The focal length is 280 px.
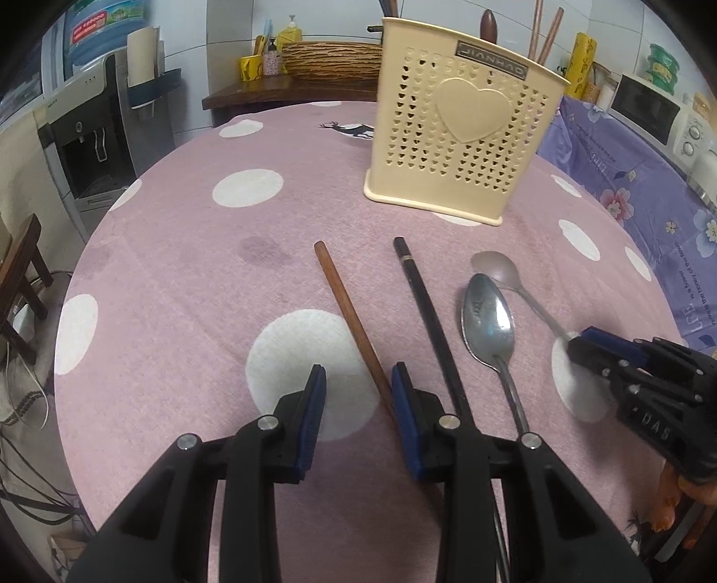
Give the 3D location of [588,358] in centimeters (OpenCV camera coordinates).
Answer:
(15.3, 3.8, 13.2)

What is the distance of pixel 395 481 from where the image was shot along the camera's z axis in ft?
0.34

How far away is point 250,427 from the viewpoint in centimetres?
7.4

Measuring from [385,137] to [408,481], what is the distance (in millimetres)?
219

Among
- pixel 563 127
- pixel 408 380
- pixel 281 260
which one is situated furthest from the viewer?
pixel 563 127

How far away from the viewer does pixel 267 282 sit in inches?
6.43

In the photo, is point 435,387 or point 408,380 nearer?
point 408,380

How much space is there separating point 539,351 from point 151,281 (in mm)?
270

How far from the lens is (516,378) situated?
139 millimetres

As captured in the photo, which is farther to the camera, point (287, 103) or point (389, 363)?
point (287, 103)

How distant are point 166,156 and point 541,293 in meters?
0.47

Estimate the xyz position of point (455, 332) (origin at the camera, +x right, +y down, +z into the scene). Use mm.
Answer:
(57, 18, 156)

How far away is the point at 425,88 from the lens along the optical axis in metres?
0.14

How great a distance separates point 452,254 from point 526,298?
67 mm

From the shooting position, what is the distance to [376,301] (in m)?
0.16

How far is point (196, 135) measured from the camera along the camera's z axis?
0.68m

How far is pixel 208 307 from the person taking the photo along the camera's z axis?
147 millimetres

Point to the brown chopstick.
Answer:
(350,323)
